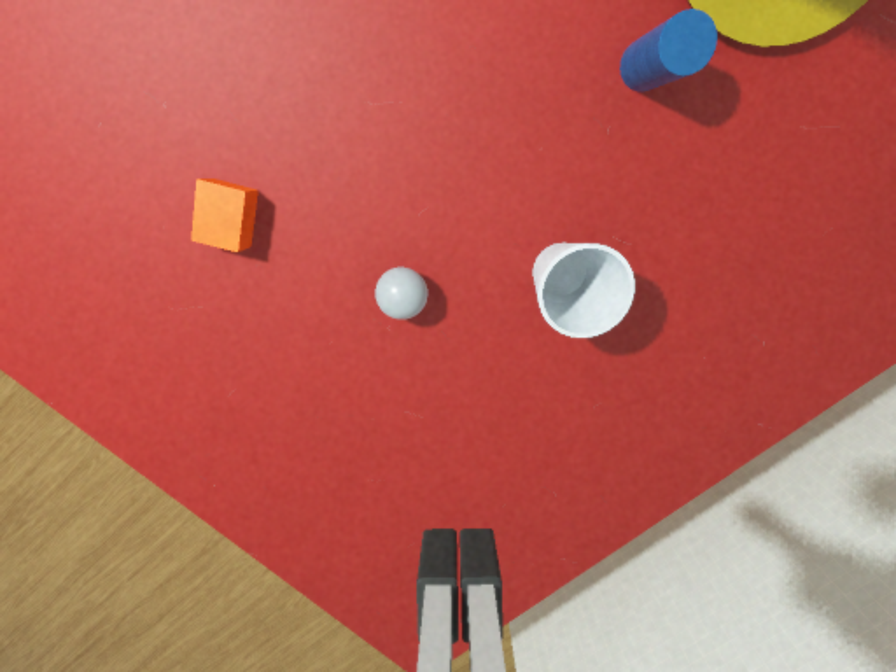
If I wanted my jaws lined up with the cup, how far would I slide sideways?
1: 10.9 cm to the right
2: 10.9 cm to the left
1
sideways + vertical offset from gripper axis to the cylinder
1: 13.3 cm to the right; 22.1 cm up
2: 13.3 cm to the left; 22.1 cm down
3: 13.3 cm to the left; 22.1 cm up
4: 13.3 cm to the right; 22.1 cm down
1
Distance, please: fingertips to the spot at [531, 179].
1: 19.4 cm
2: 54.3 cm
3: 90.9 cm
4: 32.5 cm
4
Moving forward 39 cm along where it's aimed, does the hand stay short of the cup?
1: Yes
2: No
2
